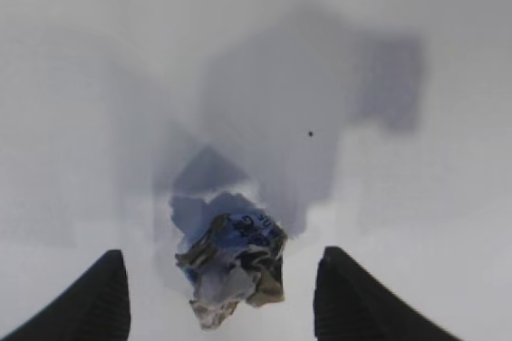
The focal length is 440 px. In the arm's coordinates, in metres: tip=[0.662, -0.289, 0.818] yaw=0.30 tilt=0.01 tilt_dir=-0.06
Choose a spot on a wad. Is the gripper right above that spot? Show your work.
Wad: pixel (233, 267)
Going straight down, the gripper lands at: (219, 256)
Offset right in the image ≈ 0.004 m
Offset up in the image ≈ -0.001 m
Image right, in the arm's axes = (cos(yaw), sin(yaw)) = (cos(0.30), sin(0.30)) = (0.955, 0.296)
Image up, in the arm's axes = (-sin(yaw), cos(yaw)) = (-0.296, 0.955)
Move = offset right × image right + offset up × image up = 0.004 × (0.955, 0.296) + (-0.001) × (-0.296, 0.955) = (0.004, 0.000) m
Goal = tip + move = (0.662, -0.289) + (0.004, 0.000) = (0.666, -0.289) m
Length of the move = √(0.004² + 0.000²) = 0.004 m
Lined up (within 0.02 m)? 0.004 < 0.02, so yes
